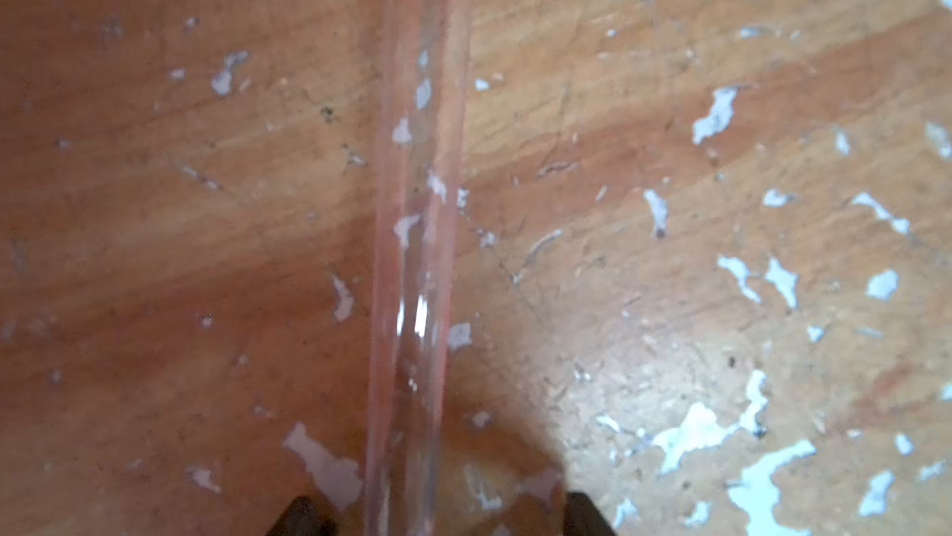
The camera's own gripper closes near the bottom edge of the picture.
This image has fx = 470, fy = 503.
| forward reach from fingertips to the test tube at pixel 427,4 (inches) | 1.3 |
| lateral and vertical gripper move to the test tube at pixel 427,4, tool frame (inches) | 0.1 left, 3.4 up |
